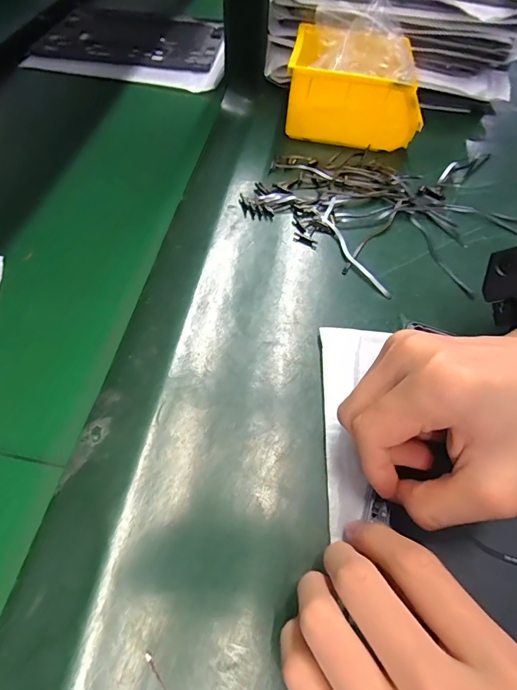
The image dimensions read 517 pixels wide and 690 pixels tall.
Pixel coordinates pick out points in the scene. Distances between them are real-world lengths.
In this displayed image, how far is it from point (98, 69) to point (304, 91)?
0.307m

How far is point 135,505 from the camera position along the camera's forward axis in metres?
0.210

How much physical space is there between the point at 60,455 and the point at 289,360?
0.159m

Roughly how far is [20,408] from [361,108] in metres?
0.398

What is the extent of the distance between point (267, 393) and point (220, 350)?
45mm

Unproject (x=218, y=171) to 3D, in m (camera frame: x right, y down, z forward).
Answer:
(-0.041, -0.175, 0.378)

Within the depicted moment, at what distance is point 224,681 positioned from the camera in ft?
0.599

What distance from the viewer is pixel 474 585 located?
0.695 feet

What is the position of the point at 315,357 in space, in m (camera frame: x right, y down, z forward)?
(0.040, 0.008, 0.277)

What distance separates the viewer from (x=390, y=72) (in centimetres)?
39.0

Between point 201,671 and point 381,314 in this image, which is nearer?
point 201,671

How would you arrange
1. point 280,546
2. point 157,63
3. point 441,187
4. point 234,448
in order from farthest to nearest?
point 157,63 > point 441,187 > point 234,448 > point 280,546

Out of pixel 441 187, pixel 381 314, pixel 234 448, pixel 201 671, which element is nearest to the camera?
pixel 201 671

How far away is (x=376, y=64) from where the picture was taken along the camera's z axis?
389mm

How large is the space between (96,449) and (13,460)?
0.176ft

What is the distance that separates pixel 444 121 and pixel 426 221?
0.211m

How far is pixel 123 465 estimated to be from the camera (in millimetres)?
221

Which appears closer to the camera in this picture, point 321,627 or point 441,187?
point 321,627

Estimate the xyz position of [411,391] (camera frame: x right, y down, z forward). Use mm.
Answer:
(68, 20, 177)

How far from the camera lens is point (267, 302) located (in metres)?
0.301

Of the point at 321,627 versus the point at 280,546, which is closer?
the point at 321,627

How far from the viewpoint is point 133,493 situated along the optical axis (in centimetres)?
21.4

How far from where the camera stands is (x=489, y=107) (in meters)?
0.472
